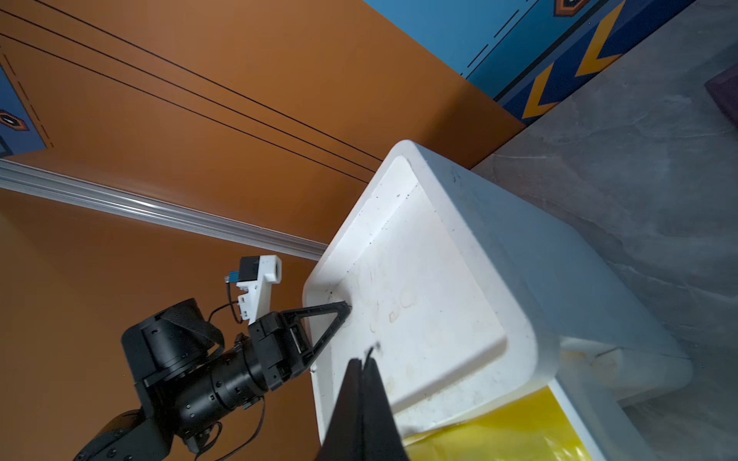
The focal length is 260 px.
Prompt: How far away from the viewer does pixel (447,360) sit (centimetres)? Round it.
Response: Roughly 18 centimetres from the viewpoint.

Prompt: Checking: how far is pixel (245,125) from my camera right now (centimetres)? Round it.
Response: Approximately 47 centimetres.

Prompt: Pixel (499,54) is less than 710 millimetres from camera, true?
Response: yes

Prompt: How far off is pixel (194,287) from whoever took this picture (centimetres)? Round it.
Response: Somewhere near 65 centimetres.

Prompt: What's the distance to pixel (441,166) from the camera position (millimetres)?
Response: Estimated at 220 millimetres.

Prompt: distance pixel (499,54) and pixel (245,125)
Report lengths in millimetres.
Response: Best guess: 423 millimetres.

